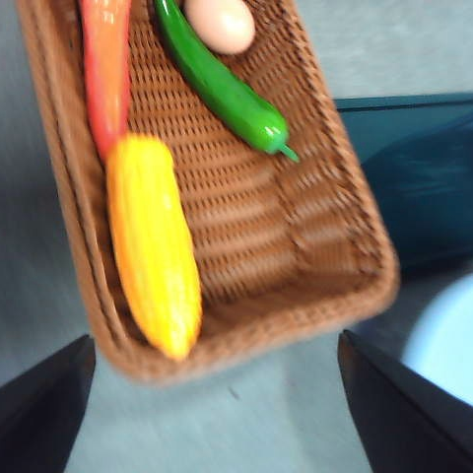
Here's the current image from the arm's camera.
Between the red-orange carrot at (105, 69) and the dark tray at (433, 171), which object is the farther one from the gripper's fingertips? The dark tray.
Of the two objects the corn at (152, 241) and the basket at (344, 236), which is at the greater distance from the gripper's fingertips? The basket.
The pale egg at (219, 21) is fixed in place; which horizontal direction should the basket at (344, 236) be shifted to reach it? Left.
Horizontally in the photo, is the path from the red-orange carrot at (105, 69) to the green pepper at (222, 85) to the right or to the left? Right.
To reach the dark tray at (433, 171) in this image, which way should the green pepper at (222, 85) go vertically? Down.
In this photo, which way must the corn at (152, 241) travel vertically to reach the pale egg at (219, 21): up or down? Up.
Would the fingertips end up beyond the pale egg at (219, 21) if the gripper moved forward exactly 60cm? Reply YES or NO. YES.
